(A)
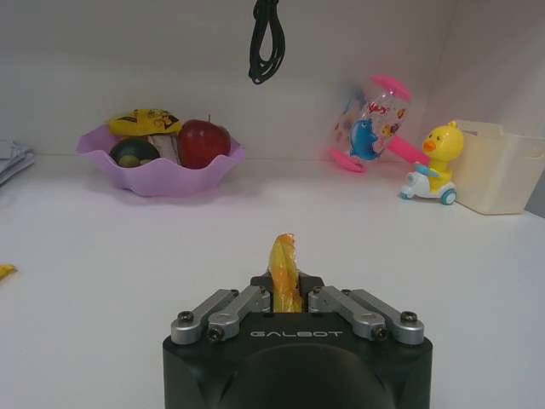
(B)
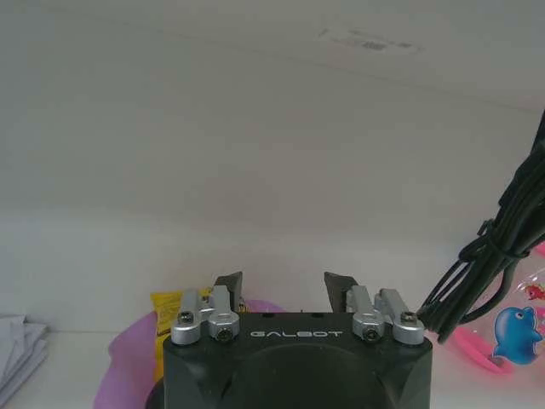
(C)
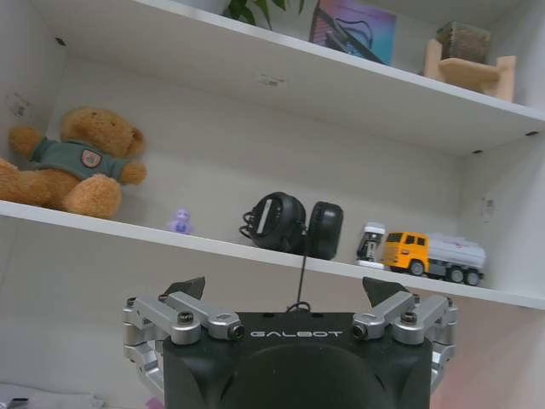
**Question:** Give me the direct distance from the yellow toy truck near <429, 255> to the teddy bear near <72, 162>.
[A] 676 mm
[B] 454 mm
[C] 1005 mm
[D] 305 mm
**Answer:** [A]

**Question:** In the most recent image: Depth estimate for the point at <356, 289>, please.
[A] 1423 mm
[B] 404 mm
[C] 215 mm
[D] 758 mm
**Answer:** [D]

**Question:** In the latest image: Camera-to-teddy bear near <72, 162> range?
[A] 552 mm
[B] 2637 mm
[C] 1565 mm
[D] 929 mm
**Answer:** [A]

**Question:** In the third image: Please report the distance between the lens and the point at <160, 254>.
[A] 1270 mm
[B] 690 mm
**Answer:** [B]

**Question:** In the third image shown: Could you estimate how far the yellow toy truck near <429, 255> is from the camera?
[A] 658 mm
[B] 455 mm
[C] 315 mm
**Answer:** [A]

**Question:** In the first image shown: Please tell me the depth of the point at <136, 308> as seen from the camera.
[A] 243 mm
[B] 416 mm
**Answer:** [A]

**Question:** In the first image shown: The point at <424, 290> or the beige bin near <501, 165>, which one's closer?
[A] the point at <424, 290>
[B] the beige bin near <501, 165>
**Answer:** [A]

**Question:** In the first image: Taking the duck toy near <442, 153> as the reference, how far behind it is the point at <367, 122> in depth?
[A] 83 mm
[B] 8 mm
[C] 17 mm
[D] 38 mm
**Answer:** [A]

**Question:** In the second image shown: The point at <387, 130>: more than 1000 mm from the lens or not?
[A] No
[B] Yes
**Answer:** [A]

